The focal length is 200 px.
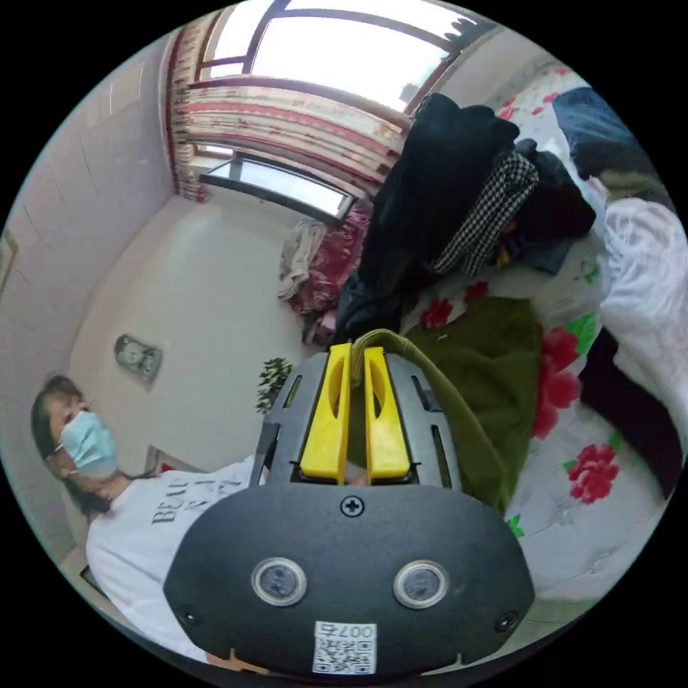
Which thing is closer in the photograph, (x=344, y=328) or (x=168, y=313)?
(x=344, y=328)

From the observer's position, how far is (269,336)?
186.1 cm

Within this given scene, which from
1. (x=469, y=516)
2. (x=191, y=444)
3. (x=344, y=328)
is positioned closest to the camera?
(x=469, y=516)

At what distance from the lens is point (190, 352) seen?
1.579 meters

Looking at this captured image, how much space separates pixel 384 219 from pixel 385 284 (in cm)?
35.3

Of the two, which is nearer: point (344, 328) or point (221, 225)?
point (344, 328)

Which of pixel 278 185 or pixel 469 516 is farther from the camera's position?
pixel 278 185

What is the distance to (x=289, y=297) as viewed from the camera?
1892 millimetres

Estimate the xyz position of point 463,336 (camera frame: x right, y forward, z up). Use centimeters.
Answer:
(32.3, 49.9, 4.3)

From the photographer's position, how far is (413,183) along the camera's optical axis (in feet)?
1.064

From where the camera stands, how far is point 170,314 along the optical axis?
1539 mm

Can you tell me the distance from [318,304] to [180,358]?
55.59 inches

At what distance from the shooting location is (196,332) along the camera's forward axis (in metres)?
1.623

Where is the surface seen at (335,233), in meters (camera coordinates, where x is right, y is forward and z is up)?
(-0.097, 1.689, 1.099)

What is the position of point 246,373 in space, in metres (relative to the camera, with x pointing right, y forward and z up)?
(-0.913, 1.743, -0.199)

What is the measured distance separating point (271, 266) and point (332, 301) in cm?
93.5

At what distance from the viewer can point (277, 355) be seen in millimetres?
1859

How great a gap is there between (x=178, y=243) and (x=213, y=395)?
173.1cm

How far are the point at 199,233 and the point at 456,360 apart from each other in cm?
263.2

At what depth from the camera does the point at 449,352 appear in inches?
20.58

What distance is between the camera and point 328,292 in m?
1.511

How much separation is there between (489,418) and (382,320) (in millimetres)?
693

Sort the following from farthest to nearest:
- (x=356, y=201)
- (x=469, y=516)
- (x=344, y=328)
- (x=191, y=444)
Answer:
1. (x=356, y=201)
2. (x=191, y=444)
3. (x=344, y=328)
4. (x=469, y=516)
